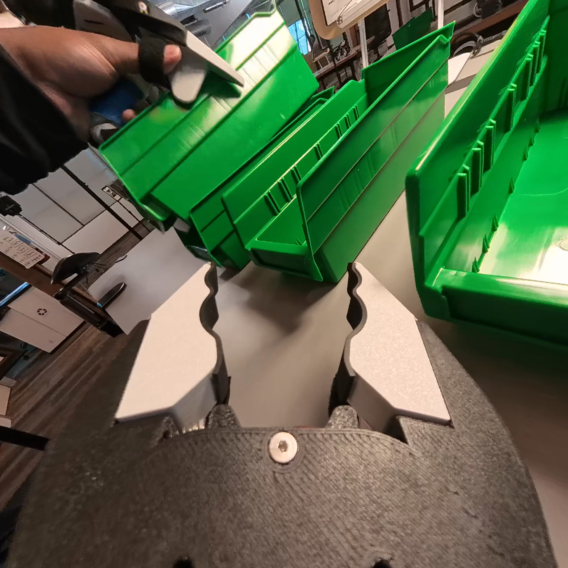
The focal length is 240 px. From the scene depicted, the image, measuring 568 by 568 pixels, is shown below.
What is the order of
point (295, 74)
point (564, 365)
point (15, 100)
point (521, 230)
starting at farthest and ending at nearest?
point (295, 74) > point (15, 100) > point (521, 230) > point (564, 365)

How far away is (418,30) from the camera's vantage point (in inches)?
57.28

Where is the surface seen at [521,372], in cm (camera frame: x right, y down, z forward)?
(11.7, 4.4, 11.7)

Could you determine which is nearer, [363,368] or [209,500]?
[209,500]

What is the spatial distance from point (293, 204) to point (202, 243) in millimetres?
137

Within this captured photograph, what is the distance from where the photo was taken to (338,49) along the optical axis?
349.7 centimetres

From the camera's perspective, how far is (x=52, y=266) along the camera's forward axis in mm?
4410

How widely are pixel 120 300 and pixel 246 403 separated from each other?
43.8 cm

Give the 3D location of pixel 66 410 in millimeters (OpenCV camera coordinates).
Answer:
(-1816, 1055, 1988)

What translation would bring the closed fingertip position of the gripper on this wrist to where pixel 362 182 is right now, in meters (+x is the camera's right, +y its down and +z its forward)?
(0.068, -0.072, 0.050)

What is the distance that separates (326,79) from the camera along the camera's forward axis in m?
4.855

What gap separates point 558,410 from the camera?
10.4 cm

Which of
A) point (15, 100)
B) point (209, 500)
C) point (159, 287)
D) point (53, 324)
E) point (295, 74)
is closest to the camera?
point (209, 500)

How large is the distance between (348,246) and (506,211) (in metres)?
0.117

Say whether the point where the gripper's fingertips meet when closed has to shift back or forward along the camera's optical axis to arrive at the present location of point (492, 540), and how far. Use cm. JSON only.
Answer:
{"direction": "back", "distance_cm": 11.3}

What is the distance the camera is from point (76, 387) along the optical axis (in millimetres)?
2167

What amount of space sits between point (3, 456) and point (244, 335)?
3.229 metres

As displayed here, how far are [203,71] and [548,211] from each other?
1.078ft

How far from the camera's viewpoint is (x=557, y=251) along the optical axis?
14.5 cm

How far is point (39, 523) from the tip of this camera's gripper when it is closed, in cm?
13.1

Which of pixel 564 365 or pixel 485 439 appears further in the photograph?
pixel 564 365

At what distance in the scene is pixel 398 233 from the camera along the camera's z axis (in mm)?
225

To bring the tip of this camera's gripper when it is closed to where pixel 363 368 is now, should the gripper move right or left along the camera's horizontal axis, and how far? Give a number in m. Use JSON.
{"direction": "right", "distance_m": 0.025}

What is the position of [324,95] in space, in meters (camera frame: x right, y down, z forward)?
(0.061, -0.281, 0.355)

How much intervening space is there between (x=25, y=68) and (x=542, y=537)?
0.366 metres

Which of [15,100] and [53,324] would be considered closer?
[15,100]

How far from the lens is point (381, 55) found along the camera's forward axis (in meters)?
4.654
